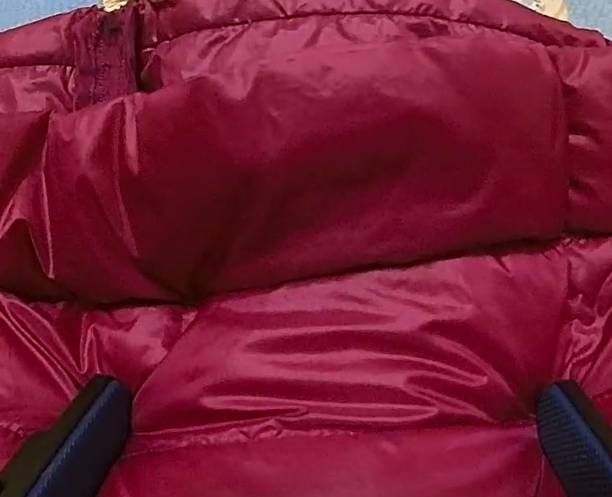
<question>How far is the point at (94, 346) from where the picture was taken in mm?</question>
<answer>108 millimeters.</answer>
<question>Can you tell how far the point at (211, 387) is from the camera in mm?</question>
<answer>97 millimeters.</answer>
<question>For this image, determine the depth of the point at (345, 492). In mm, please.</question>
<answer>81 millimeters.</answer>
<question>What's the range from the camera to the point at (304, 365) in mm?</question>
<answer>97 millimeters.</answer>
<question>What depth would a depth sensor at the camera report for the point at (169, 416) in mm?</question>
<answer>98 millimeters.</answer>
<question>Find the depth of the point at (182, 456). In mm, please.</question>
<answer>92 millimeters.</answer>
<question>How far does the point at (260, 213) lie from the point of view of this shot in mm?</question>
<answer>101 millimeters.</answer>
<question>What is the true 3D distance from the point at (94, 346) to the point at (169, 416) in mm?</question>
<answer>27 millimeters.</answer>
